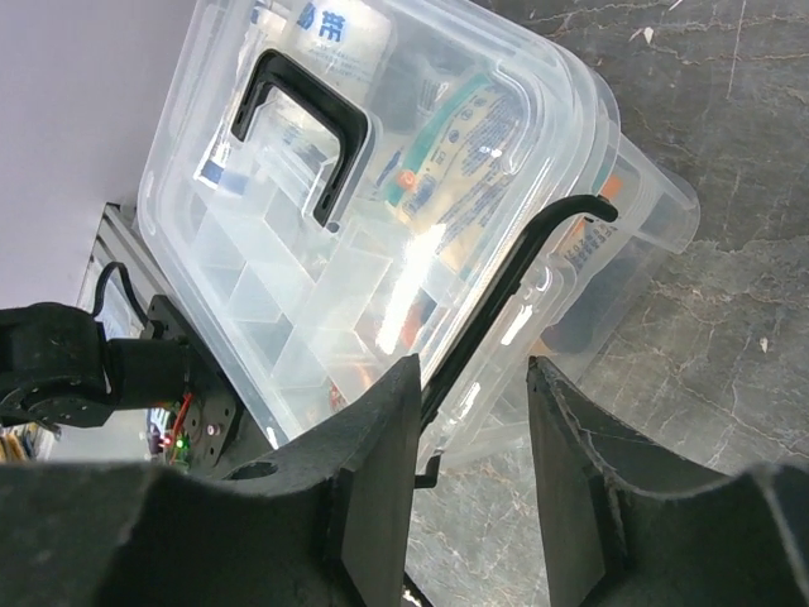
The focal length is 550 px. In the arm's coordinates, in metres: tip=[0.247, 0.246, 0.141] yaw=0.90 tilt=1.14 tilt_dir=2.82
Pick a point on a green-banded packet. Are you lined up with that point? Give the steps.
Green-banded packet: at (450, 120)
Going straight down, the gripper lands at: (489, 367)
Gap right in the image ≈ -0.011 m
Gap up in the image ≈ 0.075 m
Image right, in the arm's axes = (cos(yaw), sin(yaw)) = (cos(0.90), sin(0.90)) = (0.622, 0.783)
Image up, in the arm's axes = (-sin(yaw), cos(yaw)) = (-0.783, 0.622)
Move = gap right · image right + gap up · image up = -0.011 · (0.622, 0.783) + 0.075 · (-0.783, 0.622) = (-0.066, 0.038) m
New position = tip + move = (0.247, 0.246) + (-0.066, 0.038) = (0.181, 0.284) m
Length of the move = √((-0.066)² + 0.038²) = 0.076 m
Lined up (within 0.02 m)? 0.076 ≥ 0.02, so no
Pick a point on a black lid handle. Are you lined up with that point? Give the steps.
Black lid handle: at (320, 91)
Going straight down, the gripper lands at: (489, 367)
Gap right in the image ≈ -0.066 m
Gap up in the image ≈ 0.099 m
Image right, in the arm's axes = (cos(yaw), sin(yaw)) = (cos(0.90), sin(0.90)) = (0.622, 0.783)
Image up, in the arm's axes = (-sin(yaw), cos(yaw)) = (-0.783, 0.622)
Move = gap right · image right + gap up · image up = -0.066 · (0.622, 0.783) + 0.099 · (-0.783, 0.622) = (-0.119, 0.010) m
New position = tip + move = (0.247, 0.246) + (-0.119, 0.010) = (0.128, 0.256) m
Length of the move = √((-0.119)² + 0.010²) = 0.119 m
Lined up (within 0.02 m)? 0.119 ≥ 0.02, so no
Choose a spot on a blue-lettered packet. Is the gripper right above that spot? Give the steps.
Blue-lettered packet: at (339, 30)
Going straight down, the gripper lands at: (489, 367)
Gap right in the image ≈ -0.061 m
Gap up in the image ≈ 0.123 m
Image right, in the arm's axes = (cos(yaw), sin(yaw)) = (cos(0.90), sin(0.90)) = (0.622, 0.783)
Image up, in the arm's axes = (-sin(yaw), cos(yaw)) = (-0.783, 0.622)
Move = gap right · image right + gap up · image up = -0.061 · (0.622, 0.783) + 0.123 · (-0.783, 0.622) = (-0.134, 0.029) m
New position = tip + move = (0.247, 0.246) + (-0.134, 0.029) = (0.113, 0.275) m
Length of the move = √((-0.134)² + 0.029²) = 0.137 m
Lined up (within 0.02 m)? 0.137 ≥ 0.02, so no
